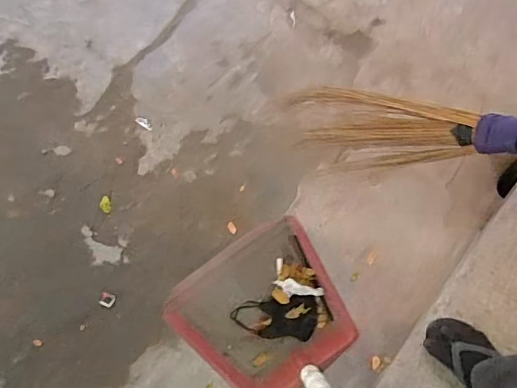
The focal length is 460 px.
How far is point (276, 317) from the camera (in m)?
0.804
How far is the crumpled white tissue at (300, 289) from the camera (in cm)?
79.7
